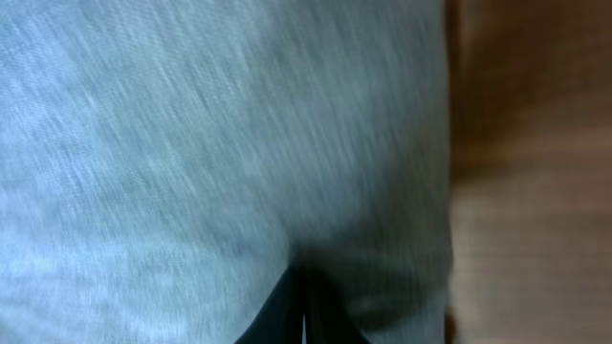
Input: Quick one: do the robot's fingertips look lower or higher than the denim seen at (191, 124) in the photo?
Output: Lower.
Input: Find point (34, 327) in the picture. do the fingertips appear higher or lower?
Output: Higher.
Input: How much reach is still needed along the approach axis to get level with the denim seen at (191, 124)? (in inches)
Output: Roughly 0.5 inches.
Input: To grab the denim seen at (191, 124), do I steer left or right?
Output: Left.
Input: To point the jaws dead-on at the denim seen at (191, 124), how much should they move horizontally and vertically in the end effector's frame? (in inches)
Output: 1.2 inches left, then 1.9 inches up.
